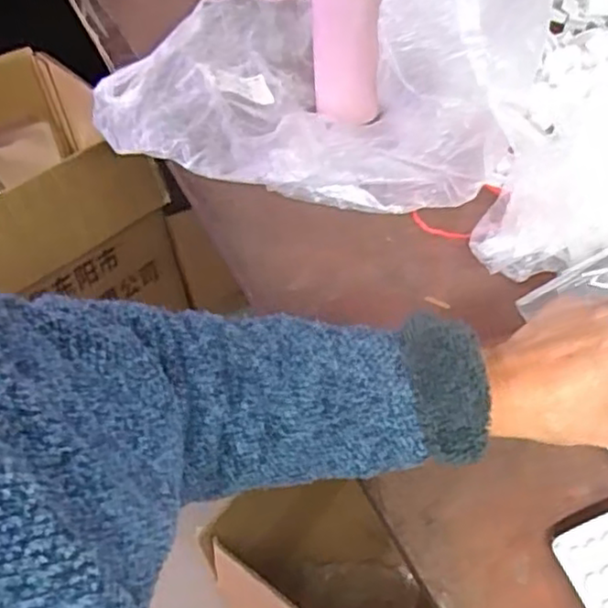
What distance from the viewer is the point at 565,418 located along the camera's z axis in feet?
1.201

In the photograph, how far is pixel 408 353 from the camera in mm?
375

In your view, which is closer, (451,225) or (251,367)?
(251,367)

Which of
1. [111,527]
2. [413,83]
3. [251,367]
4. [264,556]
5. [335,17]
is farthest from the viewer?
[264,556]

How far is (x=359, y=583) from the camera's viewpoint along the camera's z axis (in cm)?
105.3

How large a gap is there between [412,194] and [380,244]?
4.9 centimetres

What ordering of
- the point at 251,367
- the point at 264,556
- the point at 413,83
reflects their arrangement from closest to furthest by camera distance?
the point at 251,367 → the point at 413,83 → the point at 264,556

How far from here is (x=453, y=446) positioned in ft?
1.193

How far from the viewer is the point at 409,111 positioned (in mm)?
584

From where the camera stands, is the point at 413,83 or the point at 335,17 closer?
the point at 413,83

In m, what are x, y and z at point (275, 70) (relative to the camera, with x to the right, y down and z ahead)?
(-0.026, -0.233, 0.700)

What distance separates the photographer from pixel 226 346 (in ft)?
1.254

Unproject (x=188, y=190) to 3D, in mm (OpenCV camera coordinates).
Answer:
(-102, -104, 644)

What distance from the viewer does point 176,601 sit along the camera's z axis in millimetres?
1078

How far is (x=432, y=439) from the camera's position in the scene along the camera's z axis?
1.197 feet

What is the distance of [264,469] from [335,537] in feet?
2.370

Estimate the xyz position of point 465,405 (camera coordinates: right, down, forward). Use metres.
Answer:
(0.086, 0.053, 0.355)

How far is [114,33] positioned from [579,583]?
30.13 inches

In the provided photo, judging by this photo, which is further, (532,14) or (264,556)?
(264,556)

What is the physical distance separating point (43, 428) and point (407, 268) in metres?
0.374

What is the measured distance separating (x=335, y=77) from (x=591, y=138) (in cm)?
24.2

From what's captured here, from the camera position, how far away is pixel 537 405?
0.368 meters

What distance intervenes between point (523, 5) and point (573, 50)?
0.146m
